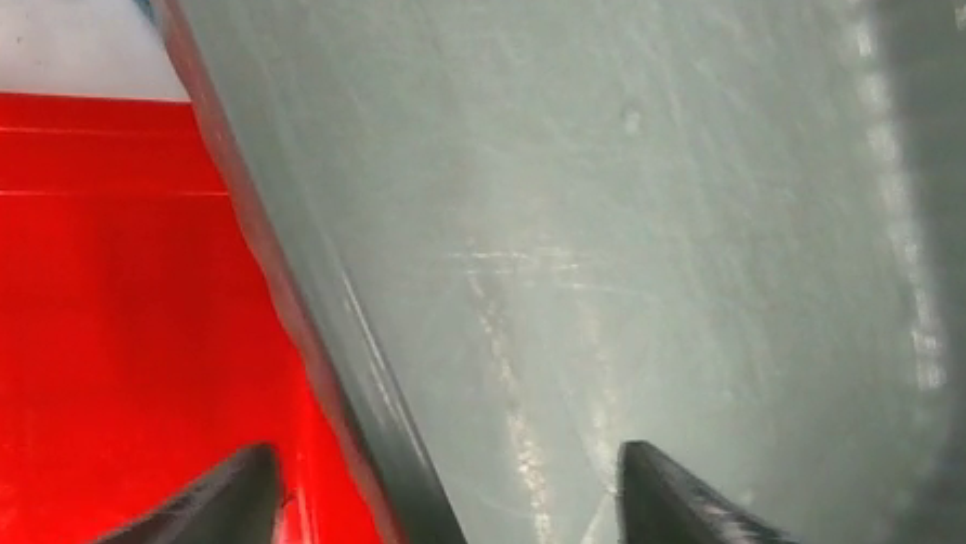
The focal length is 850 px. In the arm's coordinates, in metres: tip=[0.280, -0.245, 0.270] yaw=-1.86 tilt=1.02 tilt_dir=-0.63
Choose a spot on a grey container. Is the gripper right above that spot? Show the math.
Grey container: at (683, 141)
Where the gripper would land: (171, 421)
Gap right in the image: about 0.099 m
Gap up in the image: about 0.081 m
Image right, in the arm's axes = (cos(yaw), sin(yaw)) = (cos(-1.86), sin(-1.86)) = (-0.285, -0.958)
Image up, in the arm's axes = (-sin(yaw), cos(yaw)) = (0.958, -0.285)
Move = gap right * image right + gap up * image up = 0.099 * (-0.285, -0.958) + 0.081 * (0.958, -0.285) = (0.049, -0.118) m
Goal = tip + move = (0.280, -0.245) + (0.049, -0.118) = (0.329, -0.363) m
Distance to move = sqrt(0.049^2 + (-0.118)^2) = 0.128 m
Lined up (within 0.02 m)? 0.128 >= 0.02, so no
